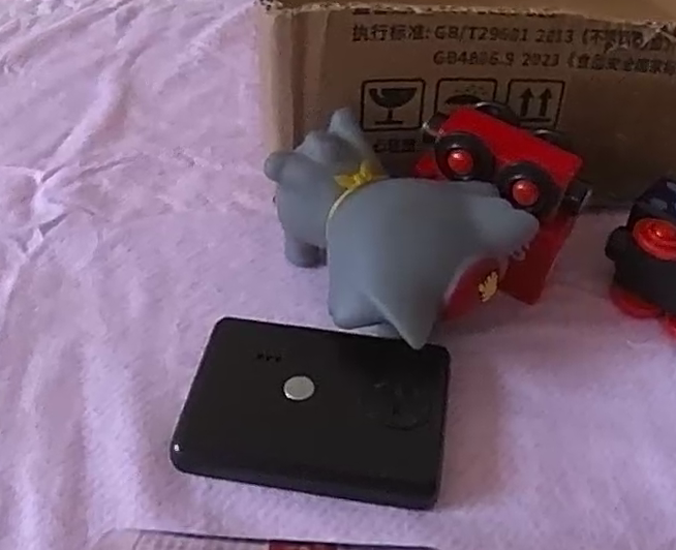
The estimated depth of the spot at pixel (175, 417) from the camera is 20.3 cm.
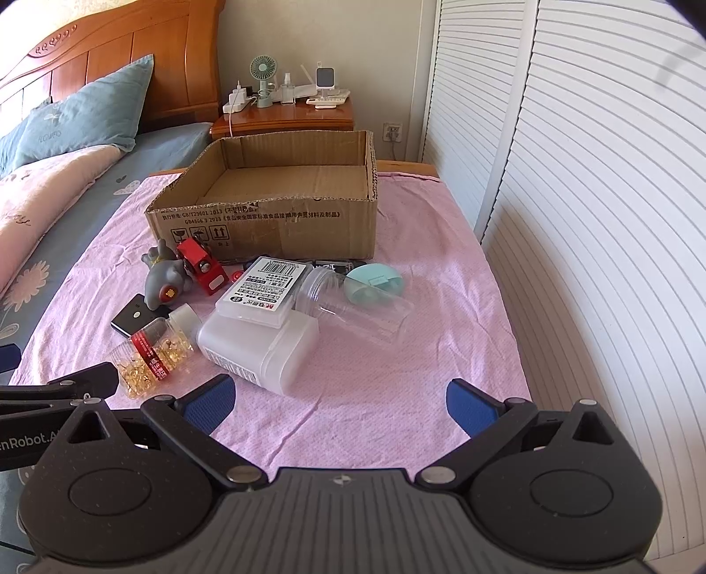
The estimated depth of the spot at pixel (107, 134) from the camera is 78.3 cm.
